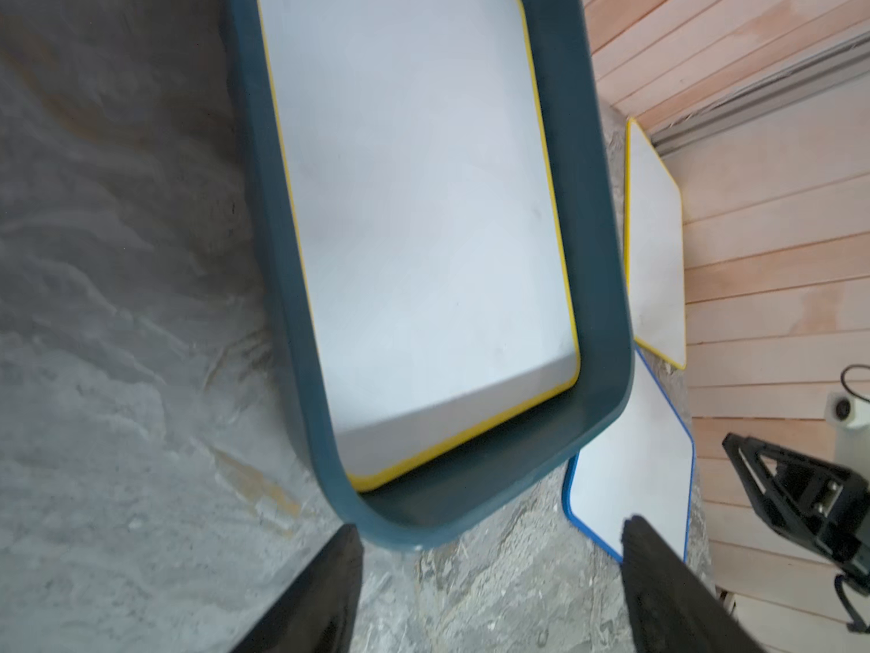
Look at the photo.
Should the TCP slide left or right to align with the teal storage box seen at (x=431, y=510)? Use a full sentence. To reach the teal storage box seen at (x=431, y=510), the hand has to go left.
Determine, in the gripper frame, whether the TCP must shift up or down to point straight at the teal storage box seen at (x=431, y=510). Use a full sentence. In gripper coordinates, pointing straight at the teal storage box seen at (x=431, y=510) requires the gripper to move down.
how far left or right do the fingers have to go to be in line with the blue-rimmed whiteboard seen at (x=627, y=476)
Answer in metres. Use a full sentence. The left/right displacement of the blue-rimmed whiteboard seen at (x=627, y=476) relative to the tool tip is 0.145 m right.
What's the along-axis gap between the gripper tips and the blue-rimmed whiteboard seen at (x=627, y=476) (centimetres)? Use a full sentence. Along where the gripper points, the separation between its tips and the blue-rimmed whiteboard seen at (x=627, y=476) is 23.7 cm.
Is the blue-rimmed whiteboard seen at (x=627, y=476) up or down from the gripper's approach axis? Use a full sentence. In the end effector's frame, the vertical direction toward the blue-rimmed whiteboard seen at (x=627, y=476) is down.
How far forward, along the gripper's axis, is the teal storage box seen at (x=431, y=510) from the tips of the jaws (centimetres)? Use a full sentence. To be level with the teal storage box seen at (x=431, y=510), the gripper must still advance 4.7 cm.
